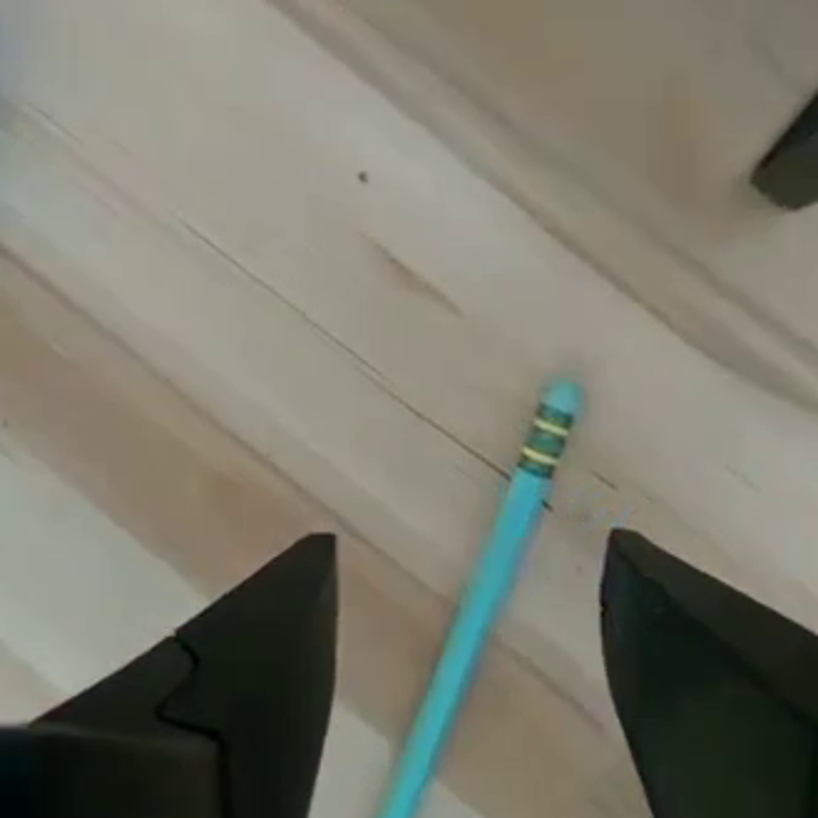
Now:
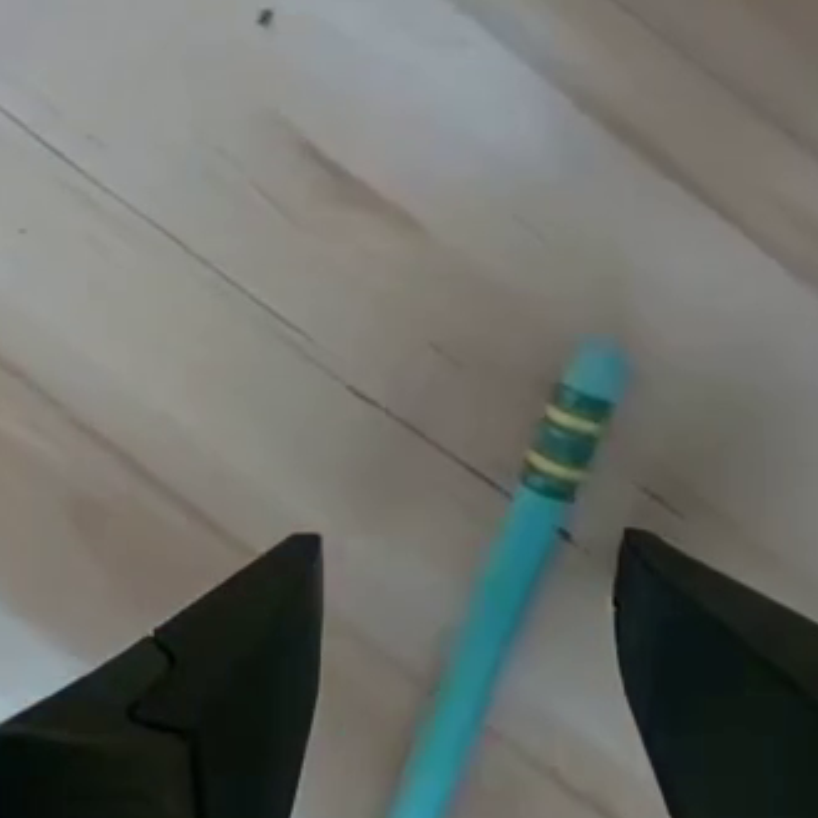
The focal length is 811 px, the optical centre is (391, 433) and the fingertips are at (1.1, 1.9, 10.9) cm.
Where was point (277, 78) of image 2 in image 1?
[367, 212]
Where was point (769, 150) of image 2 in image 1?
[666, 266]
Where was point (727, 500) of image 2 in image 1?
[647, 481]
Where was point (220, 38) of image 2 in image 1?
[332, 188]
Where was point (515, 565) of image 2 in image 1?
[512, 527]
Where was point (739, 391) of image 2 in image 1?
[653, 410]
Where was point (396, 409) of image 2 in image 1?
[435, 419]
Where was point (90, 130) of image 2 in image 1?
[245, 240]
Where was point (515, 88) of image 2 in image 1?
[512, 222]
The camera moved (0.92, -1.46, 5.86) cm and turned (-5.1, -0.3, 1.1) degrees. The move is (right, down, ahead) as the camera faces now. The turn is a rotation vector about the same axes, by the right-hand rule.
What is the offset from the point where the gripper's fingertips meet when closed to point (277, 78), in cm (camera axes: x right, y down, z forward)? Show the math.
Match in image 1: (367, 212)
Lens distortion: small
Corrected for the turn = (367, 212) rotated by (5.1, 0.3, -1.1) degrees = (366, 133)
Shift in x = 366 - 277 = 89 px
Pixels from centre = 366 - 391 = -25 px
Depth = (focal length * move right - pixels from centre * move ahead) / shift = (811 * 0.92 - (-25) * 5.86) / 89 = (746.12 - (-146.5)) / 89 = 892.62 / 89 = 10.0 cm
Right of the camera = (x - centre x) * depth / focal length = (277 - 391) * 10.0 / 811 = -1.4 cm
Down from the camera = (y - centre y) * depth / focal length = (78 - 433) * 10.0 / 811 = -4.4 cm
From the fingertips = (right, down, depth) - fingertips = (-1.4, -4.4, 10.0) - (1.1, 1.9, 10.9) = (-2.5, -6.3, -0.9) cm
Would the fingertips close on that exact spot? no
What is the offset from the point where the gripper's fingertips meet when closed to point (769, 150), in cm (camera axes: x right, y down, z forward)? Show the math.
Match in image 1: (666, 266)
Lens distortion: small
Corrected for the turn = (666, 266) rotated by (5.1, 0.3, -1.1) degrees = (673, 183)
Shift in x = 673 - 769 = -96 px
Pixels from centre = 673 - 391 = 282 px
Depth = (focal length * move right - pixels from centre * move ahead) / shift = (811 * 0.92 - 282 * 5.86) / (-96) = (746.12 - 1652.52) / (-96) = -906.4 / (-96) = 9.4 cm
Right of the camera = (x - centre x) * depth / focal length = (769 - 391) * 9.4 / 811 = 4.4 cm
Down from the camera = (y - centre y) * depth / focal length = (150 - 433) * 9.4 / 811 = -3.3 cm
From the fingertips = (right, down, depth) - fingertips = (4.4, -3.3, 9.4) - (1.1, 1.9, 10.9) = (3.3, -5.2, -1.5) cm
Would the fingertips close on that exact spot? no
